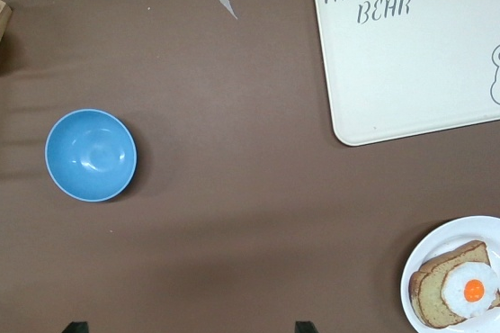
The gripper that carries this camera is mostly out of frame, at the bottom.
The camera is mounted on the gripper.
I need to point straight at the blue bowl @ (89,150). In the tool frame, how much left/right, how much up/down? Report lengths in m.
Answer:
left 0.187 meters, then up 0.101 meters
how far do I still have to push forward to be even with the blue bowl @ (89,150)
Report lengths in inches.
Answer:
roughly 15.4 inches
